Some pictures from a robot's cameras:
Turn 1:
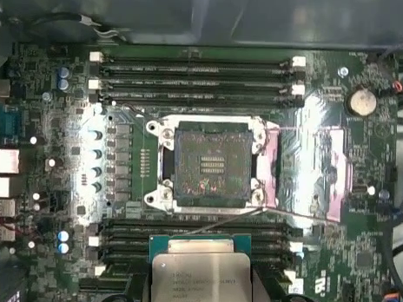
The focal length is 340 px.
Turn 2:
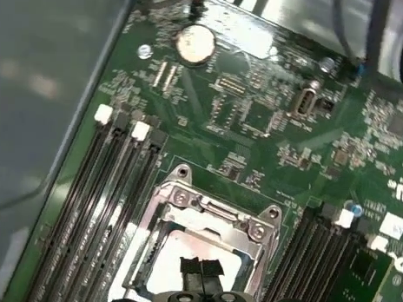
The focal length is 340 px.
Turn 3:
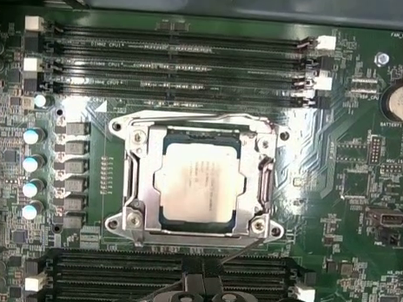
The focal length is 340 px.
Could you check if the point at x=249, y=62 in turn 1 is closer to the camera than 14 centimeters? No.
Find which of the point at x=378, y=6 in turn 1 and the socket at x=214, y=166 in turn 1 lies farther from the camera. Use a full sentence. Of the point at x=378, y=6 in turn 1 and the socket at x=214, y=166 in turn 1, the one farther from the camera is the socket at x=214, y=166 in turn 1.
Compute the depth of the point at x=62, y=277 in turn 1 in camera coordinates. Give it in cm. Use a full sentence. As far as I can tell, the point at x=62, y=277 in turn 1 is 26.5 centimeters from the camera.
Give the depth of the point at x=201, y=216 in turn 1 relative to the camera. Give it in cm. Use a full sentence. Along the camera's viewing axis, the point at x=201, y=216 in turn 1 is 26.8 centimeters out.
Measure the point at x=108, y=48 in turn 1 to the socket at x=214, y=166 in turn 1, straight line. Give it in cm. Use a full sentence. The distance from the point at x=108, y=48 in turn 1 to the socket at x=214, y=166 in turn 1 is 12.2 centimeters.
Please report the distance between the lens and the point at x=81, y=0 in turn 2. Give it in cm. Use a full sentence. The z-distance from the camera to the point at x=81, y=0 in turn 2 is 12.8 centimeters.
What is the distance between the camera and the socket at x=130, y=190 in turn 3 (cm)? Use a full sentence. The distance between the camera and the socket at x=130, y=190 in turn 3 comes out to 19.1 centimeters.
